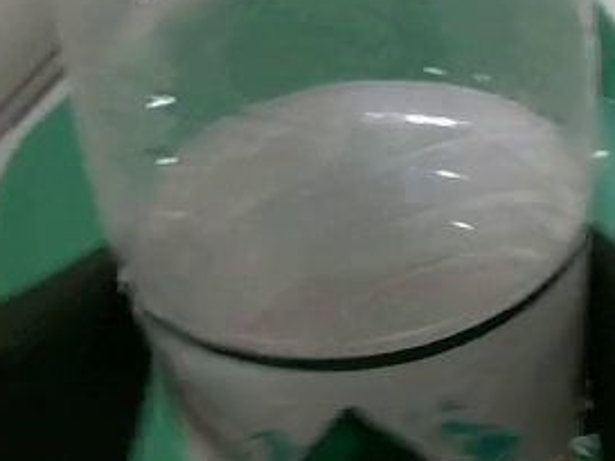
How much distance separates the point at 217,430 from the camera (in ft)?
0.379

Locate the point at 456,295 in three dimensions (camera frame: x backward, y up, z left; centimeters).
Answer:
(-10.3, -0.8, -1.7)

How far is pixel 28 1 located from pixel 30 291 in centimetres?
50.9

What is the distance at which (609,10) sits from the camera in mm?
443

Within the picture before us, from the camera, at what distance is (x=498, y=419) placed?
0.109 m

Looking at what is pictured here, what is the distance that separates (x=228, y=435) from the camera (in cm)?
11.4

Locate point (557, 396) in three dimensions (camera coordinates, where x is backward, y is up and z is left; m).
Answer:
(-0.117, -0.022, -0.033)

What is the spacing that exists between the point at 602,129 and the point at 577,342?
343 millimetres

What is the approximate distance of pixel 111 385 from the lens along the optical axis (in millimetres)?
131

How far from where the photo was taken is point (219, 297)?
4.30 inches

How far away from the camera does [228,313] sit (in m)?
0.108

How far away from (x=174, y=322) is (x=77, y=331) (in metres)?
0.015

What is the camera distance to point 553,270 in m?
0.106

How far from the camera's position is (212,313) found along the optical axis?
108 millimetres

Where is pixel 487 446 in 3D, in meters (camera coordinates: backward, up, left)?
(-0.110, -0.027, -0.022)

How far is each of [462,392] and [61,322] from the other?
49 mm
